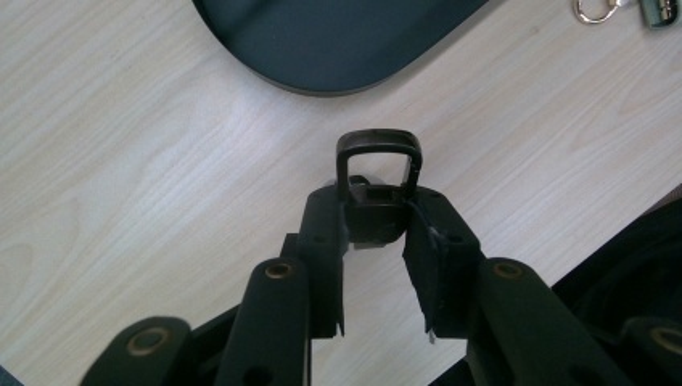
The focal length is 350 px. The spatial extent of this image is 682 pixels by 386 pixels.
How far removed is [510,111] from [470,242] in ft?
0.61

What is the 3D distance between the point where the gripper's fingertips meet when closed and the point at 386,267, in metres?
0.13

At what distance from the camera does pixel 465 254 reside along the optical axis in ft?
0.25

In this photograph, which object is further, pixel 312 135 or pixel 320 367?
pixel 320 367

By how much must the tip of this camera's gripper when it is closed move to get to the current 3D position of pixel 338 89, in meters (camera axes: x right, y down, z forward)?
(-0.011, -0.068, 0.088)

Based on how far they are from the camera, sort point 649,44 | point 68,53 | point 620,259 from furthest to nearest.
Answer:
point 620,259
point 649,44
point 68,53

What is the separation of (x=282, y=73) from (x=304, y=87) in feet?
0.07

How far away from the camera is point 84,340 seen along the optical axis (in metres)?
0.23

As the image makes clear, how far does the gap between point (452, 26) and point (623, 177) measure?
0.524 ft

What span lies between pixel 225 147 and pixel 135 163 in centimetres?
5.6

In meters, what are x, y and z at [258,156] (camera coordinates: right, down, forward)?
(-0.052, -0.023, 0.220)

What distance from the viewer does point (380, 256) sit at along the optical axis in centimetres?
23.5

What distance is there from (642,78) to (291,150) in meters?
0.24

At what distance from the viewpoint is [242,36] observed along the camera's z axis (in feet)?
0.69

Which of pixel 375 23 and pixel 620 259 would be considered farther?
pixel 620 259

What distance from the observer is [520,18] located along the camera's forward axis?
0.22 m

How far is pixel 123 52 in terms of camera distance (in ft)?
0.67

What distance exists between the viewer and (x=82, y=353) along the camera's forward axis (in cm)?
22.8

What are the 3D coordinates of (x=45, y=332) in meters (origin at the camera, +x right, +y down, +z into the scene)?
(-0.191, 0.090, 0.225)

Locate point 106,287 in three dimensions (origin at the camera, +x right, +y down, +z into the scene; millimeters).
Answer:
(-151, 61, 224)

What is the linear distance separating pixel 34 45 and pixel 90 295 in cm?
15.4

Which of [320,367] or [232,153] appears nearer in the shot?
[232,153]

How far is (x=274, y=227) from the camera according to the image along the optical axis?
227 mm

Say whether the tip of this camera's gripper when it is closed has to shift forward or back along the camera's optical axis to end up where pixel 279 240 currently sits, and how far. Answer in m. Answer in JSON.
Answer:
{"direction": "forward", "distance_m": 0.115}

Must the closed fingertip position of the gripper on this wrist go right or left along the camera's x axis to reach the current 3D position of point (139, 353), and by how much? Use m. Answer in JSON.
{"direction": "left", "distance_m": 0.040}

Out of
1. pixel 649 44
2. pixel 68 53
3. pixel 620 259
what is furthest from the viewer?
pixel 620 259

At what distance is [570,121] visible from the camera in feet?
0.76
